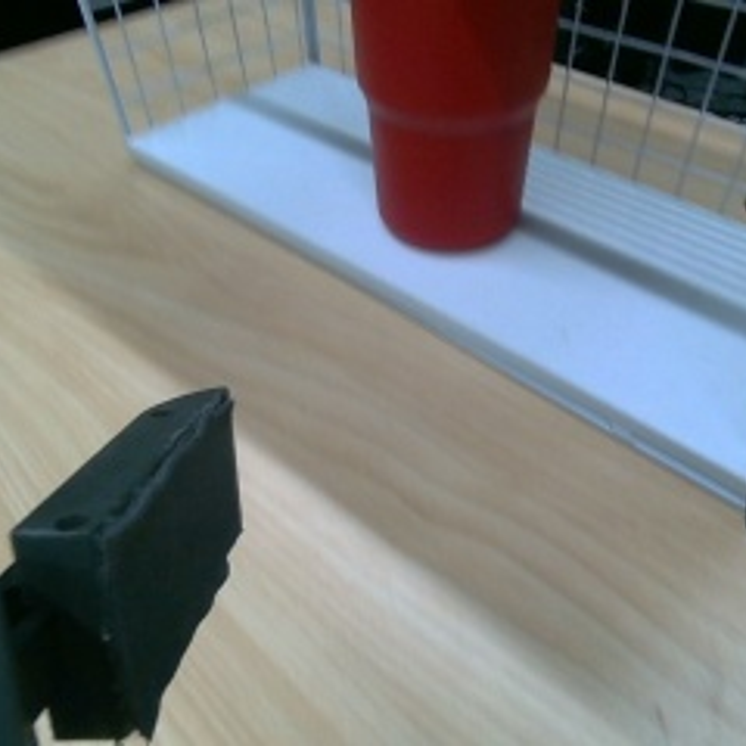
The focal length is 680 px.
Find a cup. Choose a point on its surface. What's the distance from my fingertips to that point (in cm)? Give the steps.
Where the fingertips would meet: at (487, 411), depth ≈ 11.2 cm
Cup: at (452, 116), depth ≈ 27.3 cm
Forward = object depth - fingertip depth = 27.3 - 11.2 = 16.1 cm
Right of the fingertips ≈ -0.1 cm
Down from the fingertips ≈ -11.0 cm
Distance = √(forward² + right² + down²) = √(16.1² + (-0.1)² + (-11.0)²) = 19.5 cm
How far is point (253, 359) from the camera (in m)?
0.297
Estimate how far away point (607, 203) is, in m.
0.360
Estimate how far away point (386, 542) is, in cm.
23.6
